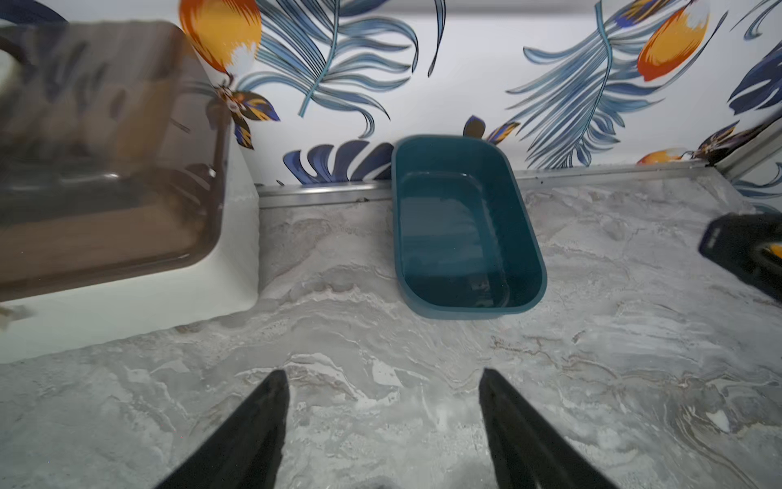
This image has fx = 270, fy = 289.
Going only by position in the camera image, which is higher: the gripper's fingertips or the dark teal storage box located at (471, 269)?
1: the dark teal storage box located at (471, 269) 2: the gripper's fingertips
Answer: 1
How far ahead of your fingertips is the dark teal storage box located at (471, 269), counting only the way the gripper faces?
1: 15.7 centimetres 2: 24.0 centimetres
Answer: 2
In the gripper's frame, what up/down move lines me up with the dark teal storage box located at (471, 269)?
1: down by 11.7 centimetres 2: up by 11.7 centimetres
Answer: 1
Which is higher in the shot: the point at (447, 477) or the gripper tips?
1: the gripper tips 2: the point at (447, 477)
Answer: 1
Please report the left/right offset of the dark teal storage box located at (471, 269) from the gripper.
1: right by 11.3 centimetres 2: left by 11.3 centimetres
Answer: 1
